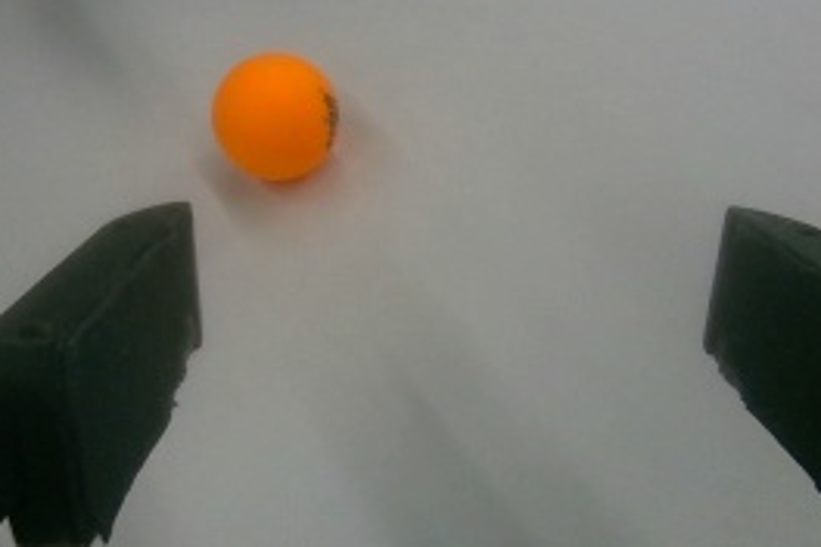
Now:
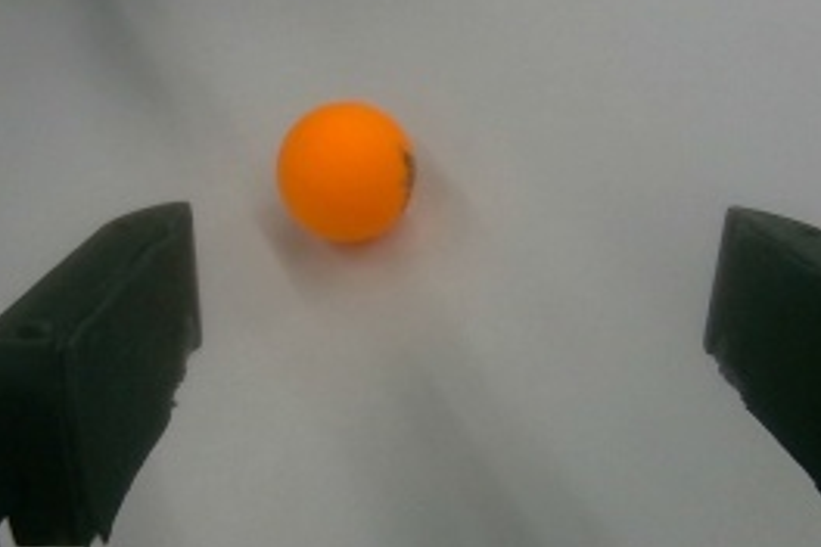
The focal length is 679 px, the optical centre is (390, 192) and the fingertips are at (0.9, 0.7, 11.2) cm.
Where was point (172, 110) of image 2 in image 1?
[120, 78]
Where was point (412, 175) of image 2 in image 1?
[334, 114]
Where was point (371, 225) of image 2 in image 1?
[301, 162]
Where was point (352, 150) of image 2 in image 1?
[278, 94]
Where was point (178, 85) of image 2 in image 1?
[125, 56]
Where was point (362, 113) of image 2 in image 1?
[287, 61]
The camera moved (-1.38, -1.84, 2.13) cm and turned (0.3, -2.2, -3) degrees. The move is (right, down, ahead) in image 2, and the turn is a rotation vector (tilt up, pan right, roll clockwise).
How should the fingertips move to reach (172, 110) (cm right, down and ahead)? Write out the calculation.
In image 1: (120, 78)
Lens distortion: small
Corrected for the turn = (120, 78) rotated by (-0.3, 2.2, 3) degrees = (156, 70)
Parallax in y = 70 - 110 = -40 px
Pixels from centre = 70 - 192 = -122 px
Depth = (focal length * move down - pixels from centre * move ahead) / parallax = (679 * (-1.84) - (-122) * 2.13) / (-40) = (-1249.36 - (-259.86)) / (-40) = -989.5 / (-40) = 24.7 cm
Right of the camera = (x - centre x) * depth / focal length = (172 - 390) * 24.7 / 679 = -7.9 cm
Down from the camera = (y - centre y) * depth / focal length = (110 - 192) * 24.7 / 679 = -3.0 cm
From the fingertips = (right, down, depth) - fingertips = (-7.9, -3.0, 24.7) - (0.9, 0.7, 11.2) = (-8.8, -3.7, 13.5) cm
Would closing now pinch that exact spot? no
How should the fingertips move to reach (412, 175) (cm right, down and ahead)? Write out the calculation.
In image 1: (334, 114)
Lens distortion: small
Corrected for the turn = (334, 114) rotated by (-0.3, 2.2, 3) degrees = (364, 116)
Parallax in y = 116 - 175 = -59 px
Pixels from centre = 116 - 192 = -76 px
Depth = (focal length * move down - pixels from centre * move ahead) / parallax = (679 * (-1.84) - (-76) * 2.13) / (-59) = (-1249.36 - (-161.88)) / (-59) = -1087.48 / (-59) = 18.4 cm
Right of the camera = (x - centre x) * depth / focal length = (412 - 390) * 18.4 / 679 = 0.6 cm
Down from the camera = (y - centre y) * depth / focal length = (175 - 192) * 18.4 / 679 = -0.5 cm
From the fingertips = (right, down, depth) - fingertips = (0.6, -0.5, 18.4) - (0.9, 0.7, 11.2) = (-0.3, -1.2, 7.2) cm
Would closing now pinch that exact spot? no
